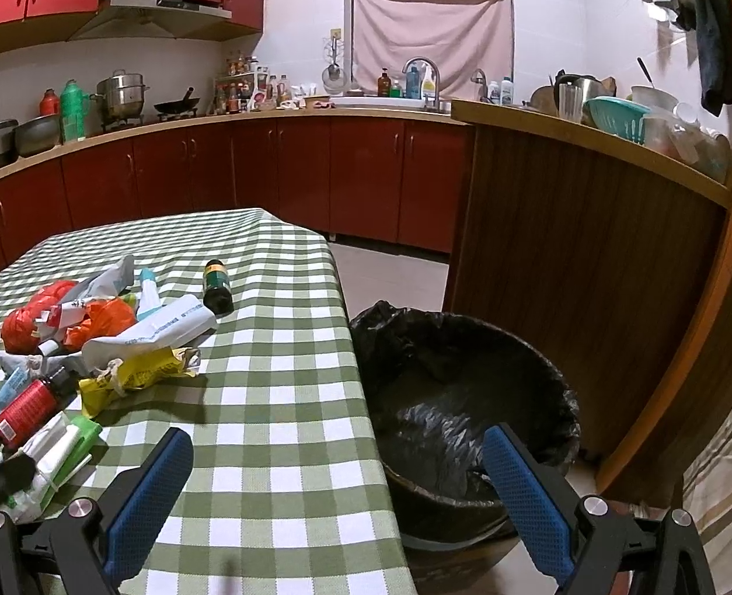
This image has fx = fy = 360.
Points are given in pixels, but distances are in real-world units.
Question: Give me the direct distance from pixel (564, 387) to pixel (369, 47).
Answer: 8 ft

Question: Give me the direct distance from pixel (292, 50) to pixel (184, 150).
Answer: 4 ft

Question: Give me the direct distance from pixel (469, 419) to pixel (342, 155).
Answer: 5 ft

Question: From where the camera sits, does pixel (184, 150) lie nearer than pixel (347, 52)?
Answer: yep

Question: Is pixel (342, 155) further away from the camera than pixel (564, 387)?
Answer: yep

